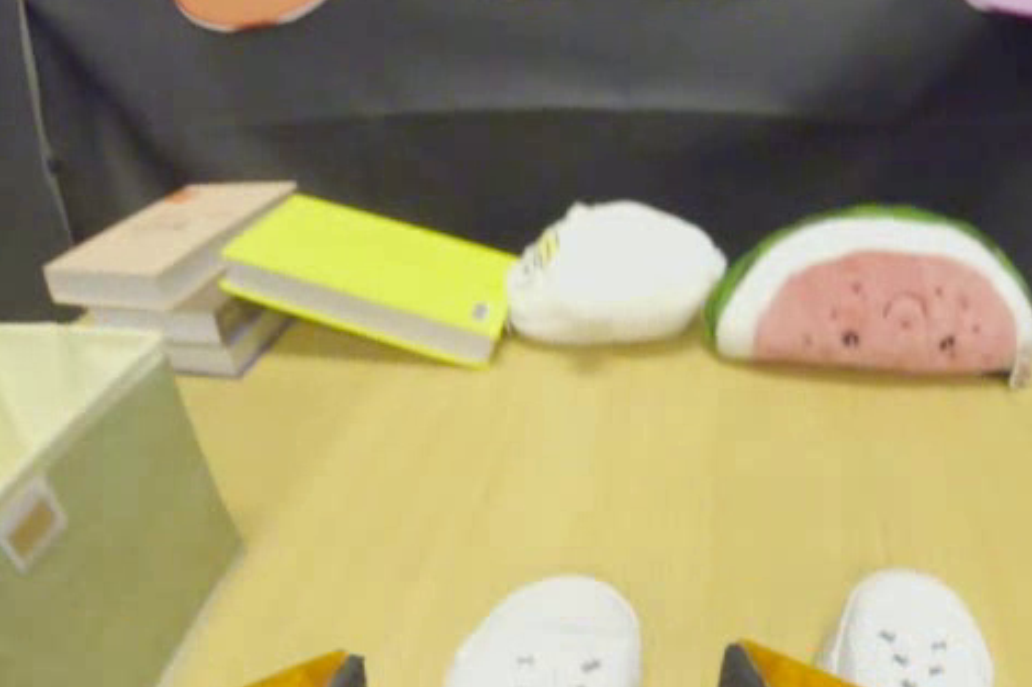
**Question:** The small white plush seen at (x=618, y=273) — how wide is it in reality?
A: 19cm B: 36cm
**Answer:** A

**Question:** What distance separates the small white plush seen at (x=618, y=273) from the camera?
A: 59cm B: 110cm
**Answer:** A

